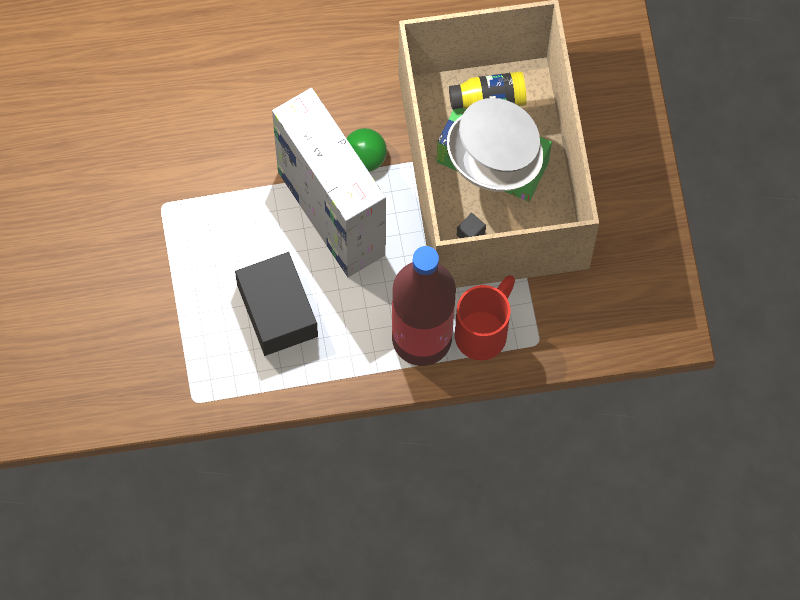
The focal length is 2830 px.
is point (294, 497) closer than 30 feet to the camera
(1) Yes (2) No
(1)
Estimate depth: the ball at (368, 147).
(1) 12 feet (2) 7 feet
(1)
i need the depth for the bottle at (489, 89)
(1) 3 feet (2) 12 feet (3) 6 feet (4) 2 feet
(2)
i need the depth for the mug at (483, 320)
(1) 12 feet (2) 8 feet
(1)
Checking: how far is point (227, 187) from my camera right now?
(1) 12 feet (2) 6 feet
(1)
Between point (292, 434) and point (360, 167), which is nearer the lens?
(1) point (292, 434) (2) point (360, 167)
(2)
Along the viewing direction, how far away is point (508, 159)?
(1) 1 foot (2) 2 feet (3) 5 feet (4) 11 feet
(4)
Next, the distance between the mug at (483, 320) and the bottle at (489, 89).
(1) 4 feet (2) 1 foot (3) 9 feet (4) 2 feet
(2)
